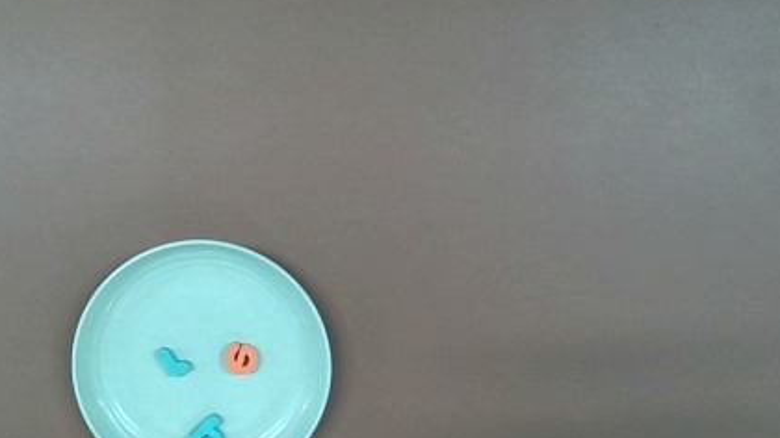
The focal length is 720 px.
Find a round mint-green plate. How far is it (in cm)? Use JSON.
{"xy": [190, 297], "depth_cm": 56.2}
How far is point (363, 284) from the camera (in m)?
0.567
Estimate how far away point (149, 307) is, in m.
0.562
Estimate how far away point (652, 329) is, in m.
0.572
